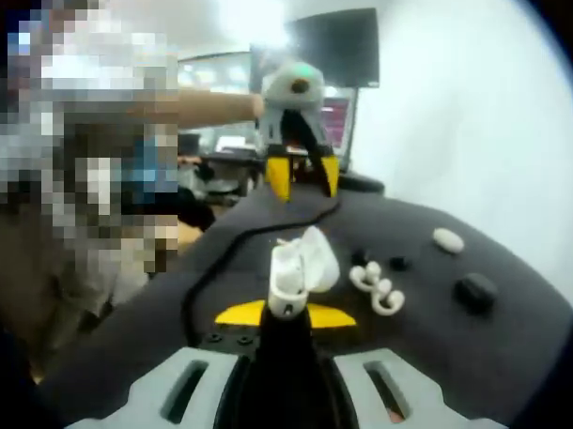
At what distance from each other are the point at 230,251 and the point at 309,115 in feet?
0.636

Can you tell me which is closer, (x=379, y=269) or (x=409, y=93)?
(x=379, y=269)

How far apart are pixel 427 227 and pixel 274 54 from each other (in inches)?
16.79

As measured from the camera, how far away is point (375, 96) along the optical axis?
4.365 feet

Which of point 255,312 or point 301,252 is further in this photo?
point 301,252

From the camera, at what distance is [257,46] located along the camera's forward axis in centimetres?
70.9

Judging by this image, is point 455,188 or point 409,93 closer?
point 455,188

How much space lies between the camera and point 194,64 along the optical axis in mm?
2030

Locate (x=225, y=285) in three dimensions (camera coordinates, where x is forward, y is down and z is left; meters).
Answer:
(0.135, 0.053, 0.044)

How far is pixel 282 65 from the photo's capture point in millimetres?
183

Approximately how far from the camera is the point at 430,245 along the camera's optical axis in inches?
10.04

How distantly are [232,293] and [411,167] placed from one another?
3.490 ft

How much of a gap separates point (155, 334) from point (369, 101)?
1962 millimetres

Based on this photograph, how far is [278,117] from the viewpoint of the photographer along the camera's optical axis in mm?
227

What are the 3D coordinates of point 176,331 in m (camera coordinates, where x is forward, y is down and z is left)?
(0.085, 0.066, 0.062)

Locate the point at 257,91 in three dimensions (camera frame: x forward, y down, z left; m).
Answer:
(0.804, -0.580, 0.135)

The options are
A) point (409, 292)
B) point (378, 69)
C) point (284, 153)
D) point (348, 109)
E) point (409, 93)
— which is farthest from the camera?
point (409, 93)

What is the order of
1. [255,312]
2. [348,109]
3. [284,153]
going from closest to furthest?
[255,312] < [284,153] < [348,109]

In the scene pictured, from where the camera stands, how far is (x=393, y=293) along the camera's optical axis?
127 millimetres

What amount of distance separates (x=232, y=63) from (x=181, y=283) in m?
2.897

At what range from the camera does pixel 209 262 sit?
6.34 inches

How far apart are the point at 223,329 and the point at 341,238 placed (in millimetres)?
202

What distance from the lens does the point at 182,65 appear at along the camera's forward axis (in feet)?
6.621
